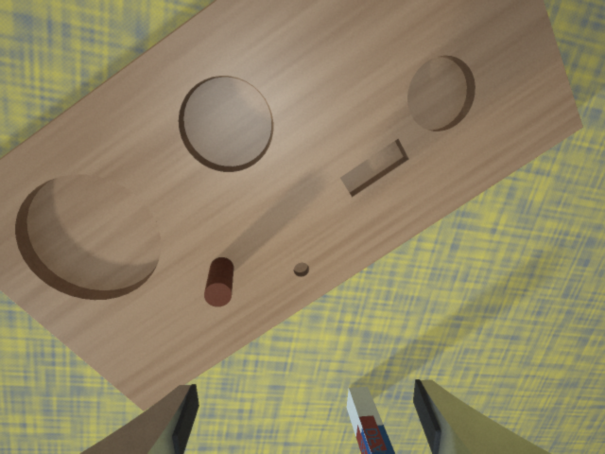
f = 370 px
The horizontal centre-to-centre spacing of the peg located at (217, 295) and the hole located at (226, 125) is 5 cm.
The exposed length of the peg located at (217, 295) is 2 cm.
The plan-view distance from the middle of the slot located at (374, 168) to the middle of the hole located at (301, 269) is 5 cm.
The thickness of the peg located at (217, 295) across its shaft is 1 cm.
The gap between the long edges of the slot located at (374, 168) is 1 cm.
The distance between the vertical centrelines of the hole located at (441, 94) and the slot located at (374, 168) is 3 cm.
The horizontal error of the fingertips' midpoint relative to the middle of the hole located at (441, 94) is 10 cm.
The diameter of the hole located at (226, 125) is 3 cm.
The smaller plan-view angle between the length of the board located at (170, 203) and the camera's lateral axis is 33 degrees.
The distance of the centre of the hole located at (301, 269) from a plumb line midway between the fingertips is 2 cm.
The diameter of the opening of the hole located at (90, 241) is 5 cm.
